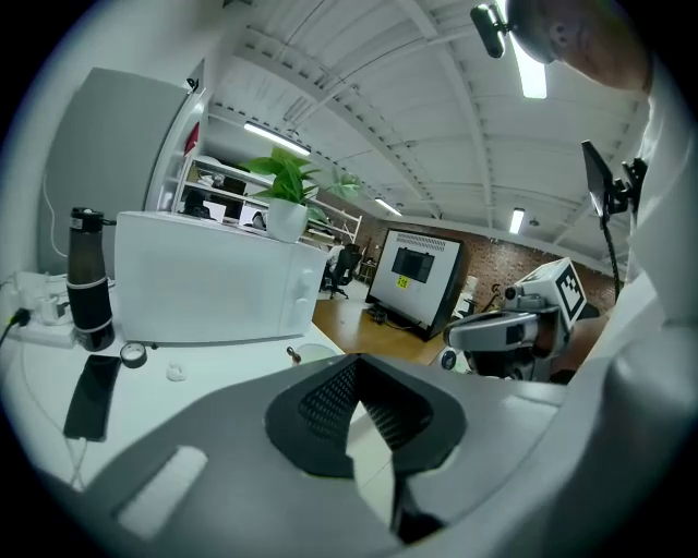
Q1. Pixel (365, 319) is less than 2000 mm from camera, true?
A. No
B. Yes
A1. B. Yes

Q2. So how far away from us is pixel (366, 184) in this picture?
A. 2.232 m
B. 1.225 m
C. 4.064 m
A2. C. 4.064 m

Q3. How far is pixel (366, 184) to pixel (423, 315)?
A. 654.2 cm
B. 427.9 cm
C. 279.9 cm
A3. B. 427.9 cm

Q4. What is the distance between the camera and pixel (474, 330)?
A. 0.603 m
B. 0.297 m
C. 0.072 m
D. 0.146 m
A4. D. 0.146 m

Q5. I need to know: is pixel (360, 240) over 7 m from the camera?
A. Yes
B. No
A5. B. No

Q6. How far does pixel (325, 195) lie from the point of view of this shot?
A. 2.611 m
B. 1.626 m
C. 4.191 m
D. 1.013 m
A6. C. 4.191 m

